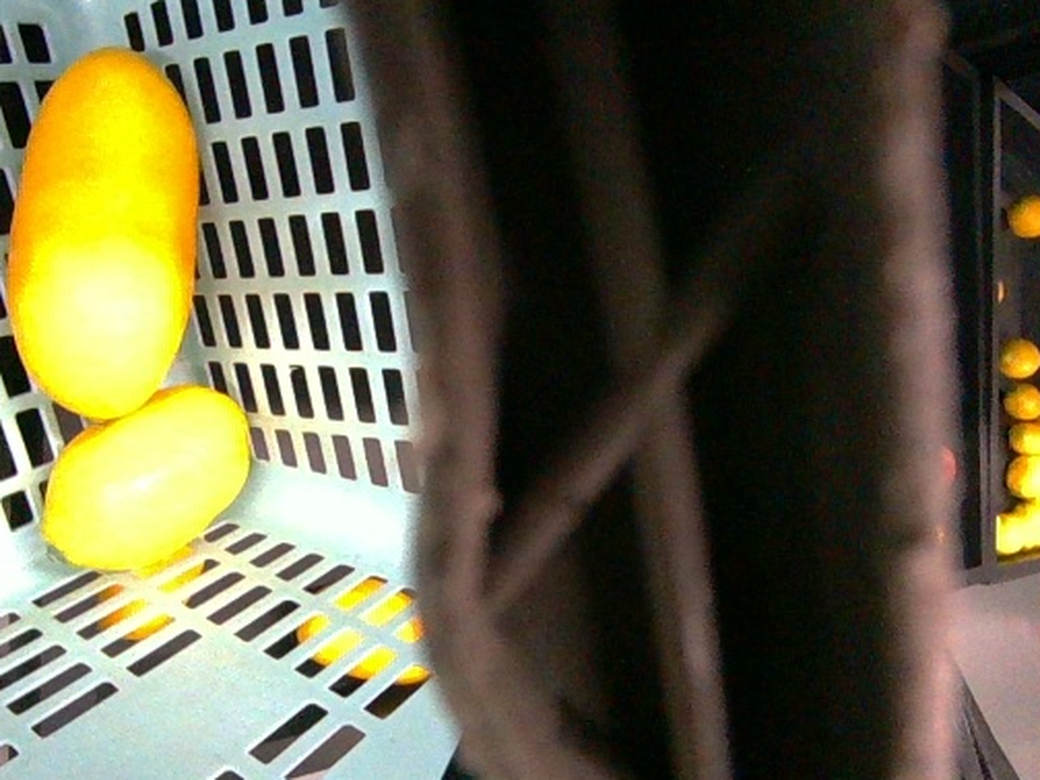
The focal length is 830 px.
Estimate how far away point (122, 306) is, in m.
0.26
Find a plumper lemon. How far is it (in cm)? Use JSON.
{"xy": [149, 473], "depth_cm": 28.8}
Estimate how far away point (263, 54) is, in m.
0.27
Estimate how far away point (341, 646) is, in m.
0.26
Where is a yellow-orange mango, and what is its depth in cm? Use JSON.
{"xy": [102, 221], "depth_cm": 25.1}
